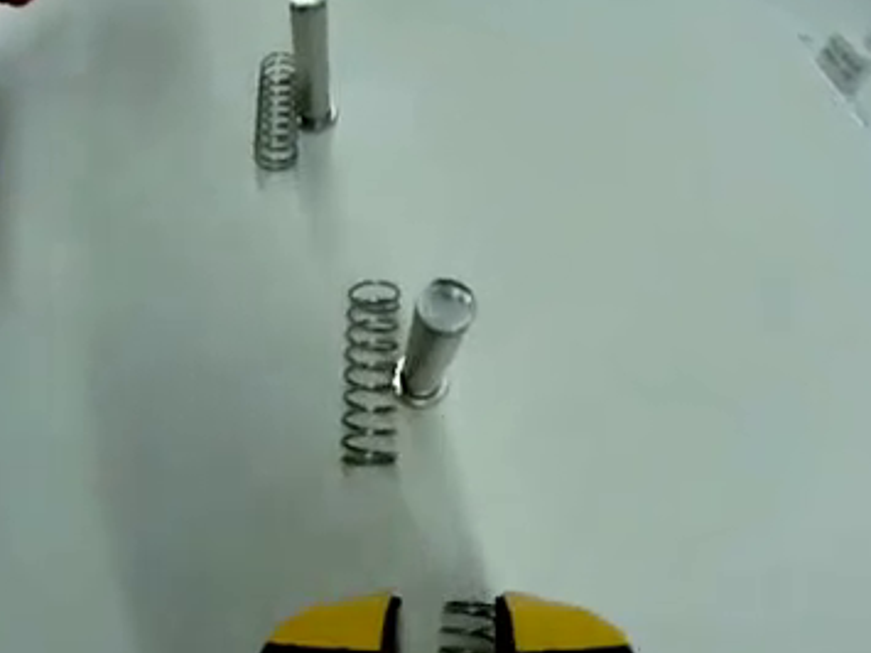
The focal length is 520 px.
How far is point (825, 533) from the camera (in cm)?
15.7
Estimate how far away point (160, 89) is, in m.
0.174
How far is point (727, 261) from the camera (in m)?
0.188
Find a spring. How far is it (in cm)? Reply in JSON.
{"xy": [374, 317], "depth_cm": 15.6}
